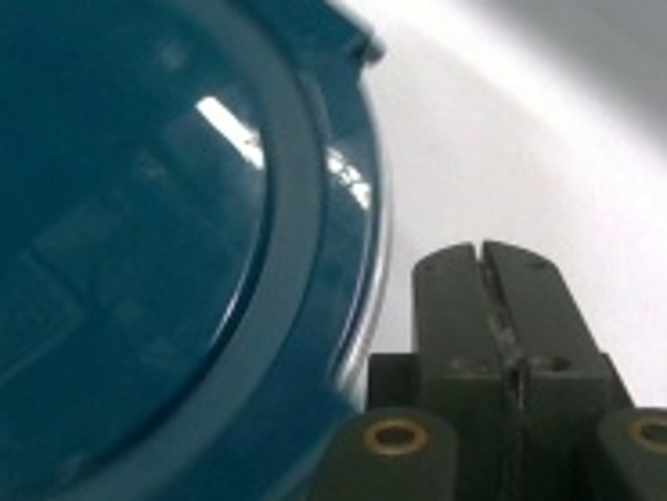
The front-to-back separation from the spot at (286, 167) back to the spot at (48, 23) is 2.7 centimeters.
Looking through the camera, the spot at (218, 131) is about 13.2 centimeters away.
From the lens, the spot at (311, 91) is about 13.5 centimeters away.
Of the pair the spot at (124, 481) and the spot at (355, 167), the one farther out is the spot at (355, 167).
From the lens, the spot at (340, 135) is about 12.9 centimeters away.
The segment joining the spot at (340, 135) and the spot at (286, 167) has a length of 1.1 centimeters.
